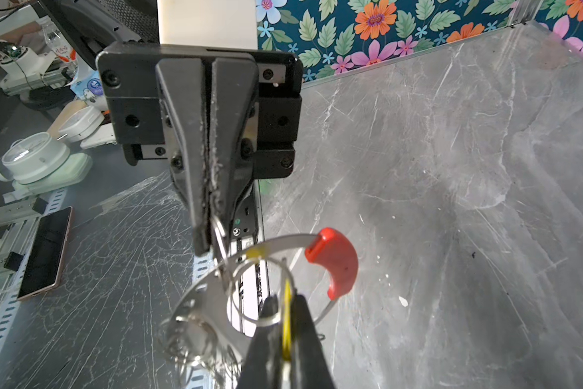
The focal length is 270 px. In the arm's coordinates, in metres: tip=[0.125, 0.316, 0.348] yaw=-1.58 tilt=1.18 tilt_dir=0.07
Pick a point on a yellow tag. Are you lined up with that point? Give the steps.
Yellow tag: pixel (287, 323)
Where the gripper would land if lowered straight down: (333, 374)
Error right in the picture ≈ 0.006 m (measured in the arm's xy plane; from this camera angle, the point appears left of the landing spot)
Error up in the picture ≈ -0.007 m (measured in the arm's xy plane; from this camera angle, the point appears above the landing spot)
Picture right, in the arm's axes = (cos(yaw), sin(yaw)) = (cos(-1.58), sin(-1.58)) = (-0.009, -1.000)
Picture up, in the arm's axes = (-sin(yaw), cos(yaw)) = (1.000, -0.009)
Move = error right · picture right + error up · picture up = 0.006 · (-0.009, -1.000) + (-0.007) · (1.000, -0.009) = (-0.007, -0.006) m
Goal = tip + move = (0.125, 0.316) + (-0.007, -0.006) = (0.118, 0.310) m
Distance to move = √((-0.007)² + (-0.006)²) = 0.009 m
Lined up (within 0.02 m)? 0.009 < 0.02, so yes
